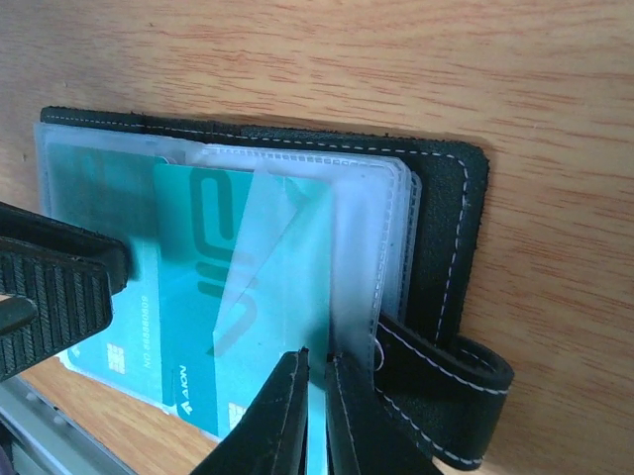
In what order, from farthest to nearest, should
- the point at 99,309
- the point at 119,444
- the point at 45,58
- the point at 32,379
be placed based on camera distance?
the point at 32,379
the point at 119,444
the point at 45,58
the point at 99,309

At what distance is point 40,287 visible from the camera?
82 mm

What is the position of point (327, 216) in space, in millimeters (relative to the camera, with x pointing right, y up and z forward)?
(3, 4, 84)

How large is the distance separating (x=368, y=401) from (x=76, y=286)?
0.221ft

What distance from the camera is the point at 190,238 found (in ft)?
0.349

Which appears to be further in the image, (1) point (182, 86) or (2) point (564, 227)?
(1) point (182, 86)

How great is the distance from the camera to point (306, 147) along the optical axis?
9.0cm

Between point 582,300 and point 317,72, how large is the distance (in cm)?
7.3

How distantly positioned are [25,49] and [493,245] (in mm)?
177

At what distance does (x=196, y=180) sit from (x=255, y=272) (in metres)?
0.028

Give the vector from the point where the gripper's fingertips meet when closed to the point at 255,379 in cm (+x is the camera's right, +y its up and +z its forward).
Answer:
(-1.7, -0.6, 1.1)

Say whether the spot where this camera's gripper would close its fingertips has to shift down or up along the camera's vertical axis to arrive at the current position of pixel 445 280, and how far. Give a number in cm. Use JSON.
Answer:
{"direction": "up", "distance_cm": 2.4}

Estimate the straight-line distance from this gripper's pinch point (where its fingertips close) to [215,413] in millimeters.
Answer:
45

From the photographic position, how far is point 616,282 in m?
0.070

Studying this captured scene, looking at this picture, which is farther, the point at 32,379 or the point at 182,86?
the point at 32,379

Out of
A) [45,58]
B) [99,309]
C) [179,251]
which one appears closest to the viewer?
[99,309]

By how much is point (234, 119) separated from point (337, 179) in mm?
40

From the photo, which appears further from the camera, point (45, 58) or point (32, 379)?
point (32, 379)

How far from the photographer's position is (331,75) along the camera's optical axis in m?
0.089

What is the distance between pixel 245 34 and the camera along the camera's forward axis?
9.8 cm

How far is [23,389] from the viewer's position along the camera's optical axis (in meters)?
0.245

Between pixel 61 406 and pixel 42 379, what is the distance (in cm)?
1.8

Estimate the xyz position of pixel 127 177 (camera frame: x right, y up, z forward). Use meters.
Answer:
(-0.056, 0.017, 0.116)

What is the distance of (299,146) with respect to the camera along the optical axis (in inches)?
3.56

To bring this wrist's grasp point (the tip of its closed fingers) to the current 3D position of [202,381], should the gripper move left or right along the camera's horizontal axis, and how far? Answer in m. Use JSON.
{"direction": "left", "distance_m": 0.035}

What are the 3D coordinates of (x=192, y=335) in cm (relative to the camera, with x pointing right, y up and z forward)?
(-3.6, -3.0, 11.6)

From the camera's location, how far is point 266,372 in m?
0.103
